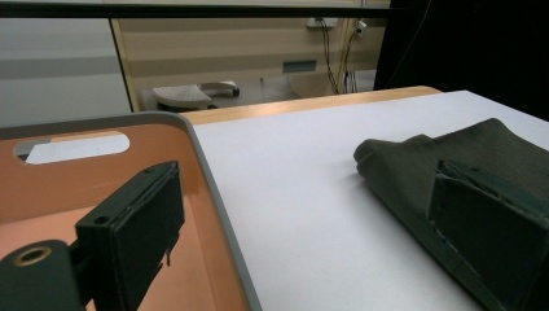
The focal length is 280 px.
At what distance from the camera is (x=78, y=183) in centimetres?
25.9

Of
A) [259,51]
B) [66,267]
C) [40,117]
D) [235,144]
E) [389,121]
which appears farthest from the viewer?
[259,51]

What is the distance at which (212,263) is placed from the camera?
7.45 inches

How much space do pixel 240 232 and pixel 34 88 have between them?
133.8 cm

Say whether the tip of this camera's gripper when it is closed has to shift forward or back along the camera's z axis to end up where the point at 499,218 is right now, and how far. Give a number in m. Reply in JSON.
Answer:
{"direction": "back", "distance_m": 0.043}

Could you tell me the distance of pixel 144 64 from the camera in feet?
4.229

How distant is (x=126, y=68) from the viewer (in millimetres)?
1256

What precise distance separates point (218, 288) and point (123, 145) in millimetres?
271

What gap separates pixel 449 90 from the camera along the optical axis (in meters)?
1.483

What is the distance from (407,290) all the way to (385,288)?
1.7 centimetres

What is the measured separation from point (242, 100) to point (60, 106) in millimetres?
1132

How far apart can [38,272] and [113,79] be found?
1.400 metres

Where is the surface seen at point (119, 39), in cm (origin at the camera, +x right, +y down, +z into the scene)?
(-66.4, -49.7, 119.3)

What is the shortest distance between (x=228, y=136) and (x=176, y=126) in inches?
6.08

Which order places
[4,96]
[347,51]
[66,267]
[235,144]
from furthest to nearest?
1. [347,51]
2. [4,96]
3. [235,144]
4. [66,267]

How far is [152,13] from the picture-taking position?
90.7cm

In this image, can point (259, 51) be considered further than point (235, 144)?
Yes

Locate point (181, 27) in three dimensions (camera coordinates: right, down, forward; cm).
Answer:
(-42.4, -58.3, 127.6)

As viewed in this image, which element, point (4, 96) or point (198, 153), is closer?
point (198, 153)

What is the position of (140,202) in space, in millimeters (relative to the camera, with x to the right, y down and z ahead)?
(-35, 12, 73)

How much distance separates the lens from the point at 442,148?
298 mm

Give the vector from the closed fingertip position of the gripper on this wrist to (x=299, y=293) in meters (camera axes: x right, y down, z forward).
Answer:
(0.009, 0.096, 0.097)

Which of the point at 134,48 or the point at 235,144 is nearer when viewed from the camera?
the point at 235,144

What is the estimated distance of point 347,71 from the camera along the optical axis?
1.748m

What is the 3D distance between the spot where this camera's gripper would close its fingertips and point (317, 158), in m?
0.257

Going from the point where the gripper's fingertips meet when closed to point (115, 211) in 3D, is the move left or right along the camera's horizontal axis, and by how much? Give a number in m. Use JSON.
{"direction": "left", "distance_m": 0.048}

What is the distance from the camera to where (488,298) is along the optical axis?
0.656ft
